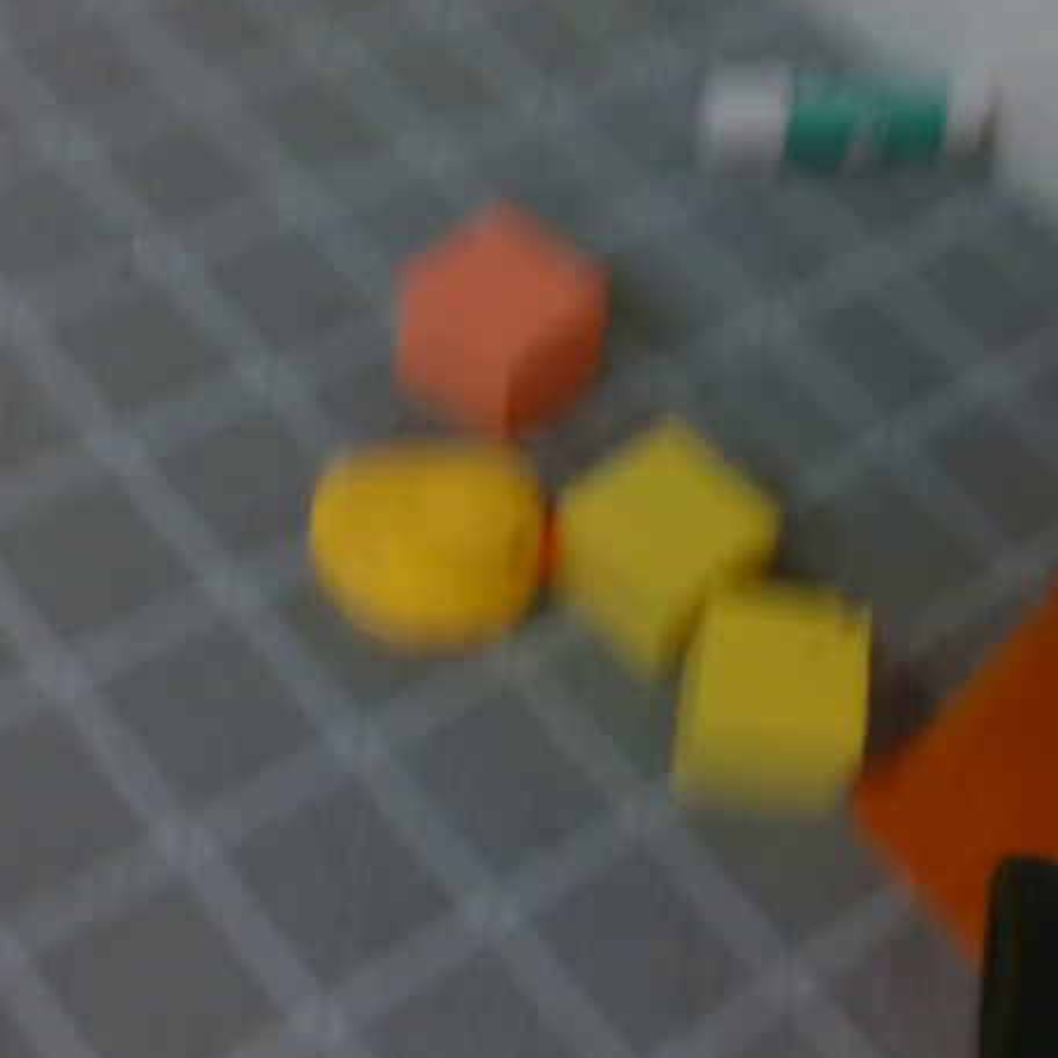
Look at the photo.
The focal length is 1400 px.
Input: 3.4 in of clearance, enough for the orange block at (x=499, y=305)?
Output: Yes
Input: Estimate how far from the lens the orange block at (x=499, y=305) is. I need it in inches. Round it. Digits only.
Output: 13
